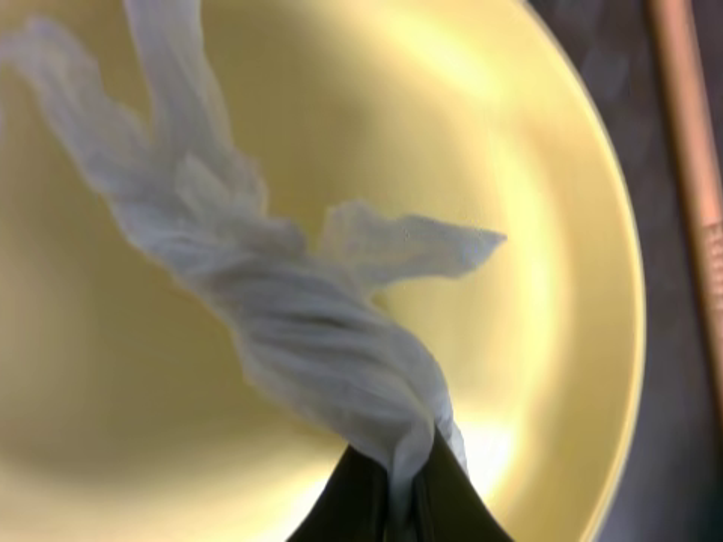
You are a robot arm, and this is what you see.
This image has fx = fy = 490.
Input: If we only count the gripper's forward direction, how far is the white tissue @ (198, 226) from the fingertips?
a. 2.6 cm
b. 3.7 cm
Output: a
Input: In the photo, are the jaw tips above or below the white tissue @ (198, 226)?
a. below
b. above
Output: a
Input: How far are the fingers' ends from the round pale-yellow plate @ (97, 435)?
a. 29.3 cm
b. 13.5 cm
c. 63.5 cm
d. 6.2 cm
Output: d
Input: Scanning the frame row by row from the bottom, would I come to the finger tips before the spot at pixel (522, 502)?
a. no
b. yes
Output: a
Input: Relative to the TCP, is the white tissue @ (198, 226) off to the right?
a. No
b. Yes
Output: a
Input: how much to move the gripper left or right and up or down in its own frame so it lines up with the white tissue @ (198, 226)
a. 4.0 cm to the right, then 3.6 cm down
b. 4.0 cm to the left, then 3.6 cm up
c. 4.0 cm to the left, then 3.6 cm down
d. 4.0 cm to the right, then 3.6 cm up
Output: b
